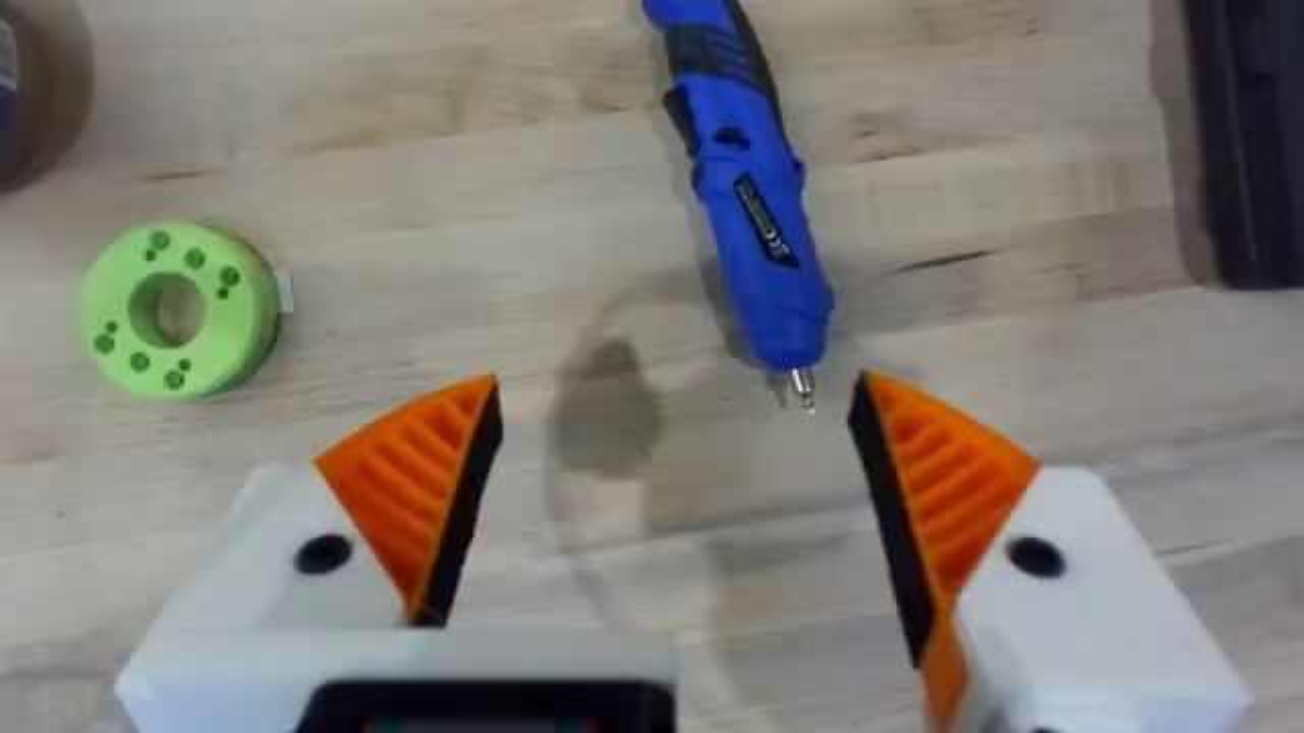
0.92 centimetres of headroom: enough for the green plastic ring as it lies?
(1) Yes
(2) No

2

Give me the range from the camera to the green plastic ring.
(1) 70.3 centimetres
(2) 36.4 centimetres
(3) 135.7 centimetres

2

